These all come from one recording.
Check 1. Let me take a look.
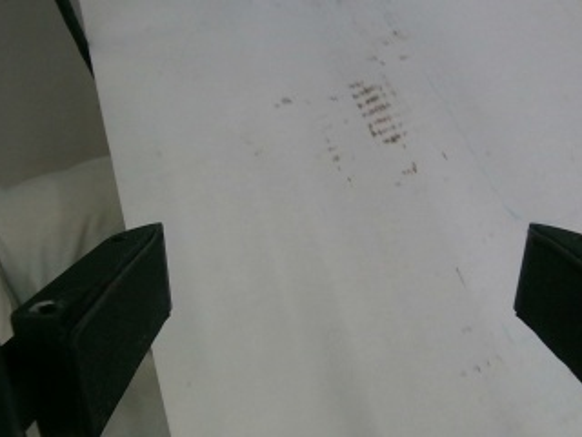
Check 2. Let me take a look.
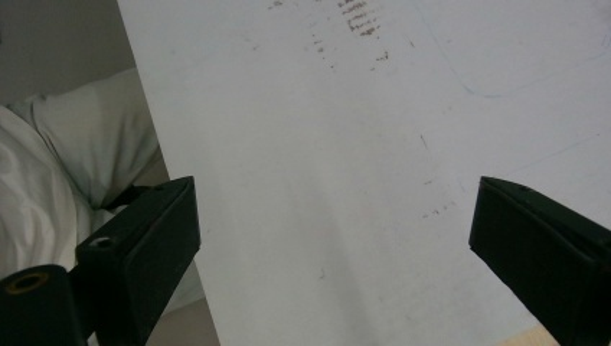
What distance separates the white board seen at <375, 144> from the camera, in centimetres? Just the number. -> 30.0
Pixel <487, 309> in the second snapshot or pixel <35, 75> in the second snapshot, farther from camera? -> pixel <35, 75> in the second snapshot
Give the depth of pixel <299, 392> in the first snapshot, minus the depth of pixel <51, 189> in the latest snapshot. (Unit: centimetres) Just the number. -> -11.1
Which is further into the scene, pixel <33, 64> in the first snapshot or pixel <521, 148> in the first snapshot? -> pixel <33, 64> in the first snapshot
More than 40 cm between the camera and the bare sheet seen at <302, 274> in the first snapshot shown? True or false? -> False.
